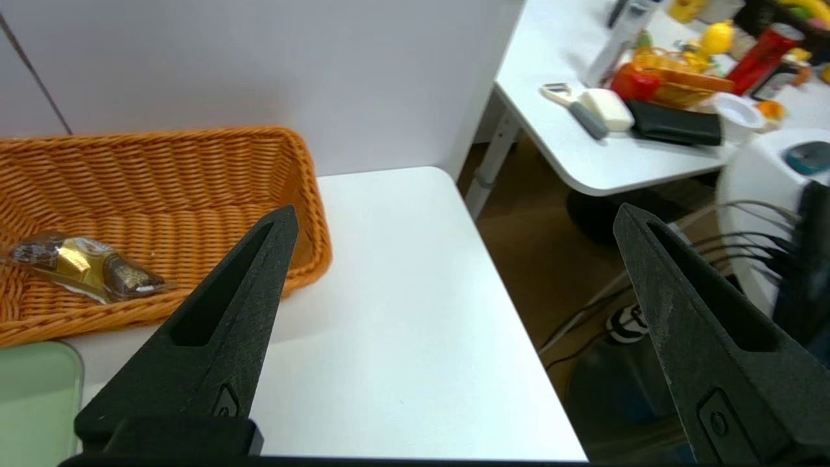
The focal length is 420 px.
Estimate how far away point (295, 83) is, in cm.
41.3
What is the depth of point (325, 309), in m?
0.423
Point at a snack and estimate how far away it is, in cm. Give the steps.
Location: (82, 266)
Edges: (78, 293), (99, 242)
Apparent span = sqrt((99 - 78)**2 + (293 - 242)**2) = 55 px
Physical span ~ 4.7 cm
Distance from the camera = focal length * physical span / apparent span = 420 * 4.7 / 55 = 35.9 cm
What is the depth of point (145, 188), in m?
0.424
